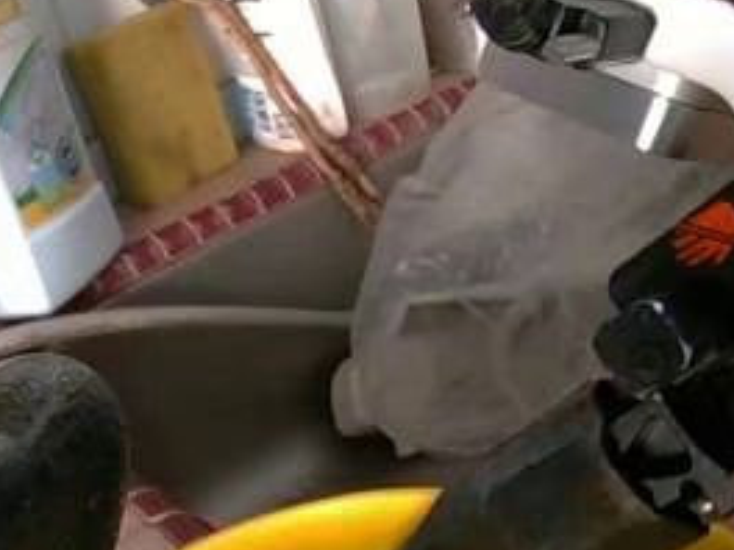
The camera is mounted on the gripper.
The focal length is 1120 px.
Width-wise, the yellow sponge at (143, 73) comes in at 7 cm.
